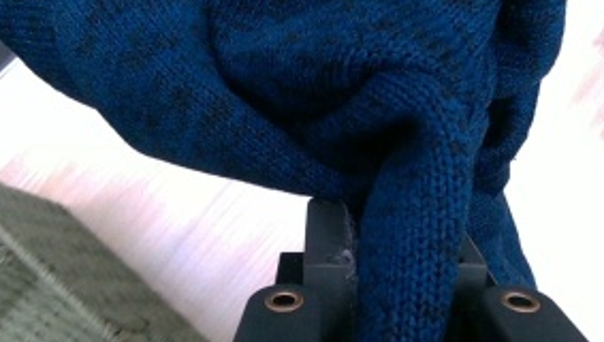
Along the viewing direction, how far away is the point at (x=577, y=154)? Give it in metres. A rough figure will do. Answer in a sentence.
The point at (x=577, y=154) has a depth from the camera of 0.37 metres.
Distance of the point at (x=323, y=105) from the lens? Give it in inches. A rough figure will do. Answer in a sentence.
The range from the camera to the point at (x=323, y=105) is 4 inches.
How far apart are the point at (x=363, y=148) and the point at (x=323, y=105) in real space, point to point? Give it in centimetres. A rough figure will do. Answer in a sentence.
The 3D distance between the point at (x=363, y=148) and the point at (x=323, y=105) comes to 1 centimetre.
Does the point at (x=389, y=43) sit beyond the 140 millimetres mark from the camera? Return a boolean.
False
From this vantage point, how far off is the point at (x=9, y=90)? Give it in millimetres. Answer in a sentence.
The distance from the camera to the point at (x=9, y=90) is 434 millimetres.
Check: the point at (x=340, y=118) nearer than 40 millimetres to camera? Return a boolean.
False
